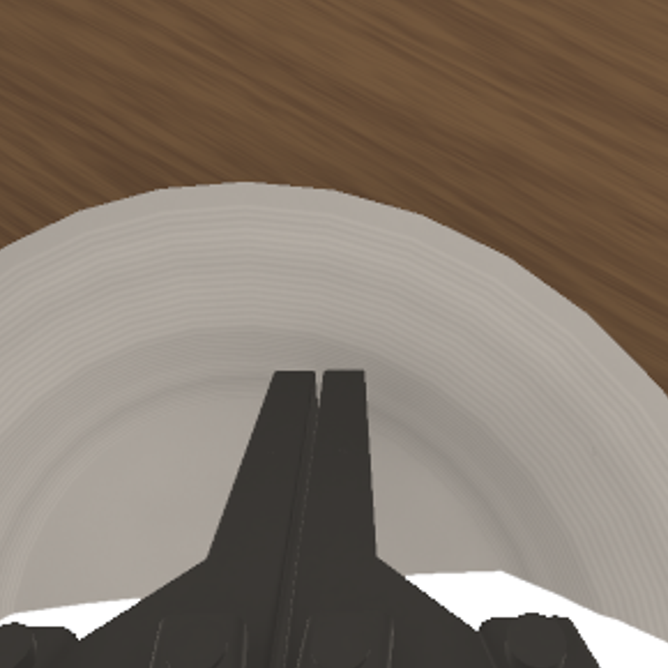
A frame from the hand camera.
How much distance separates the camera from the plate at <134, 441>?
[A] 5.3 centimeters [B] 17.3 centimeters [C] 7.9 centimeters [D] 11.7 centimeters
[D] 11.7 centimeters
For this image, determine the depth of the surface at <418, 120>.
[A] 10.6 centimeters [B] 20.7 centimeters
[A] 10.6 centimeters
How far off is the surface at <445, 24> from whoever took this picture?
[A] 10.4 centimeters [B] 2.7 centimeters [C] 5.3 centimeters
[A] 10.4 centimeters
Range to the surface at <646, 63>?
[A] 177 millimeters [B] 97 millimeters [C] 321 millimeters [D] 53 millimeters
[B] 97 millimeters
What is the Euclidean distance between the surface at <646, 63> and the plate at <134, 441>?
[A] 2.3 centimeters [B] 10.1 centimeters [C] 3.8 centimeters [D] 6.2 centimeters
[B] 10.1 centimeters
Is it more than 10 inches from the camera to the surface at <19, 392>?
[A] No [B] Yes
[A] No
